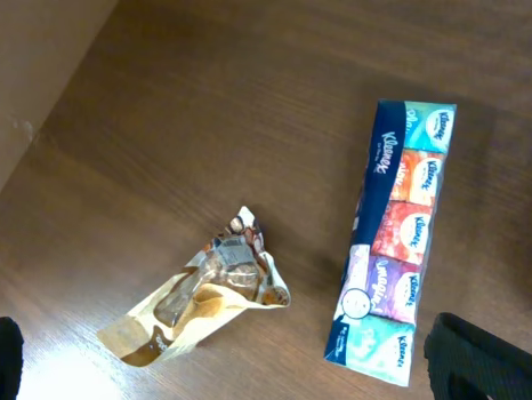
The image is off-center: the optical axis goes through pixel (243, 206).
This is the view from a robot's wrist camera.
Input: where is the gold snack wrapper relative to the camera? answer as x, y, z in mm, using x right, y up, z backward.
Output: (-12, -78, -383)
Input: With the camera at the origin and axes x right, y up, z backward, what are the coordinates of the long tissue pack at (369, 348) in mm?
Output: (113, -124, -324)
